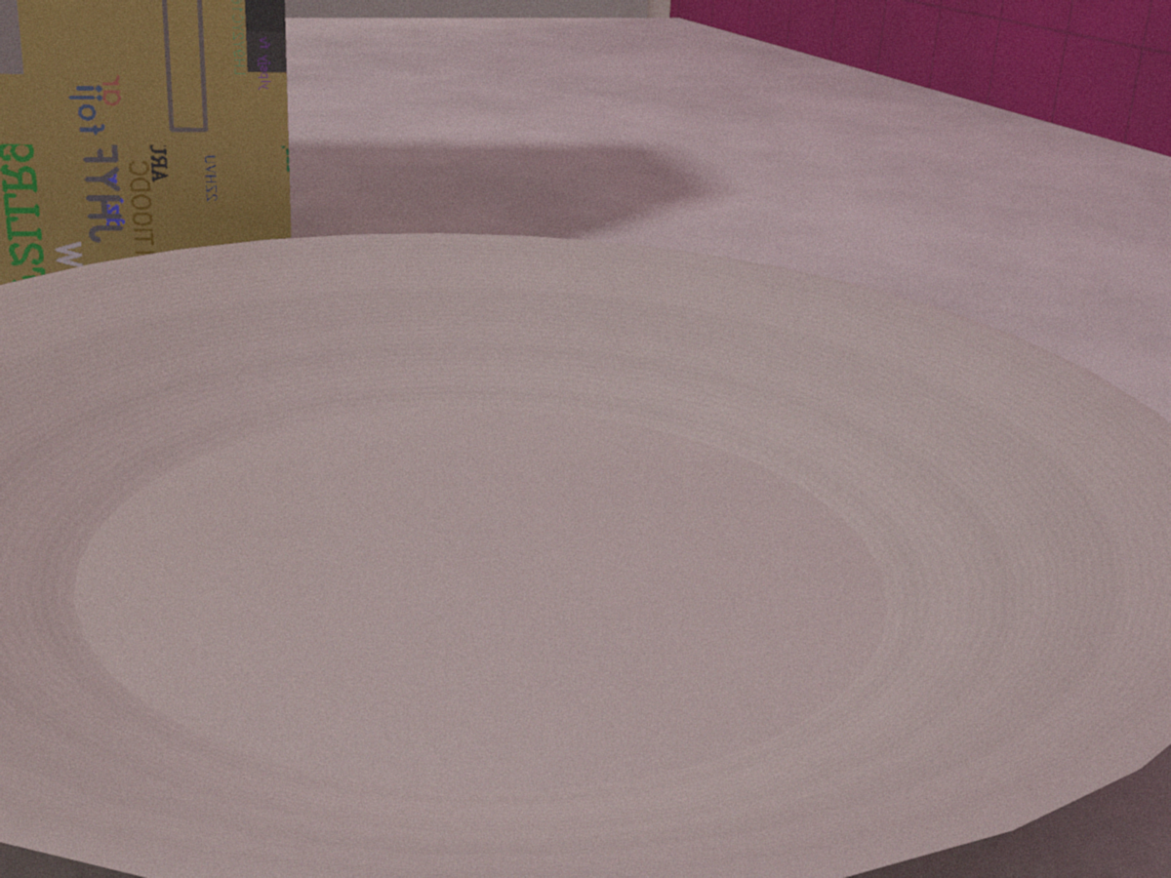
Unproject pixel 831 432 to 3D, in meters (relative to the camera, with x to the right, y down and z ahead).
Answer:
(0.040, -0.001, 0.235)

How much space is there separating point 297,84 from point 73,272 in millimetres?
338

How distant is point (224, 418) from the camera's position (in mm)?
234

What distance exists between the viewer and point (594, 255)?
27.5 centimetres

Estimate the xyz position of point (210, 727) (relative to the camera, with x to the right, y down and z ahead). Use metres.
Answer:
(-0.041, 0.031, 0.159)

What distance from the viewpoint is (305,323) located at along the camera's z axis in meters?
0.256

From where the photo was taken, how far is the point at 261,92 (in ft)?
0.905

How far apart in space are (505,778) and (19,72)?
179mm

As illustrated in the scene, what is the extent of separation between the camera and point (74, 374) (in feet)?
0.745

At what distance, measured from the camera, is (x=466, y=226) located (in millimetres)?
378

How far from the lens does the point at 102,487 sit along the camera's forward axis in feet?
0.689

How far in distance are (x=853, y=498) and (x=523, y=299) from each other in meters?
0.079

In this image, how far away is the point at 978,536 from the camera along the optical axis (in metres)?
0.201

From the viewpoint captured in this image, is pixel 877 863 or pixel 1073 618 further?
pixel 1073 618

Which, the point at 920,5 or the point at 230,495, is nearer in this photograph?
the point at 230,495

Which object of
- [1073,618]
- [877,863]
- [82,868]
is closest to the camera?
[877,863]

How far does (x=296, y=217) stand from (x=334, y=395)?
0.474 feet

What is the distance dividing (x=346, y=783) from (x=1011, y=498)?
10.4 cm

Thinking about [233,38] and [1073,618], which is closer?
[1073,618]

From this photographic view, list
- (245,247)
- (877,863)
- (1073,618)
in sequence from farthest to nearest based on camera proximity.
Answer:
(245,247), (1073,618), (877,863)

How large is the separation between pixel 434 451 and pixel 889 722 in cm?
9.7

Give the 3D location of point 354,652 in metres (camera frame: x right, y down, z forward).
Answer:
(-0.028, 0.025, 0.175)

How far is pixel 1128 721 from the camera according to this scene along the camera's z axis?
0.135m
